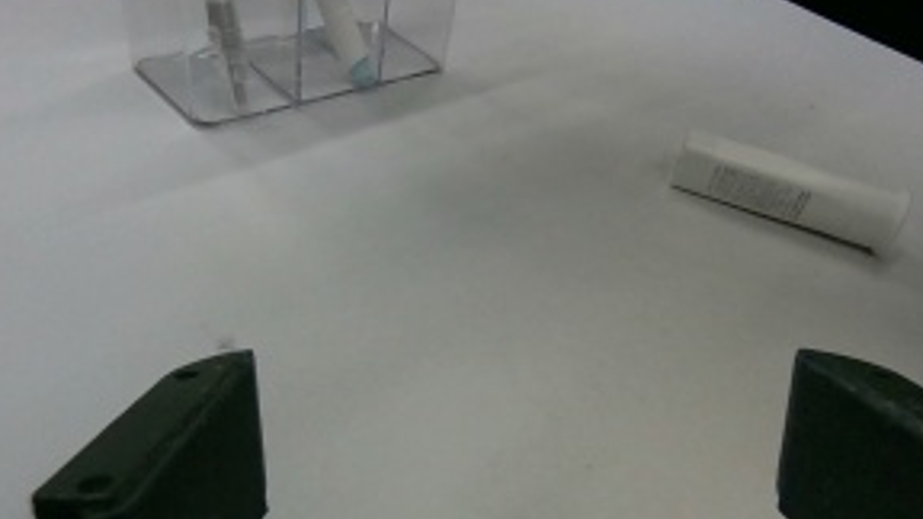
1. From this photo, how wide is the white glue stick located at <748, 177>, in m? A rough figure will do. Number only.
0.02
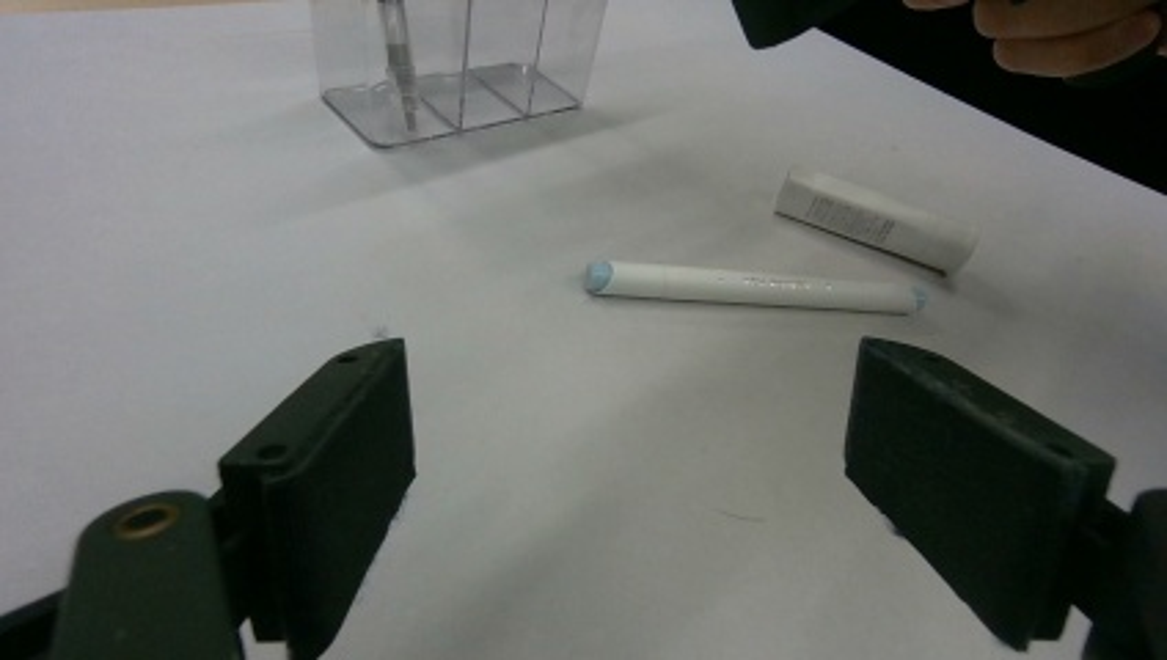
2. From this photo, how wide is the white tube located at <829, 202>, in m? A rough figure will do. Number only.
0.02
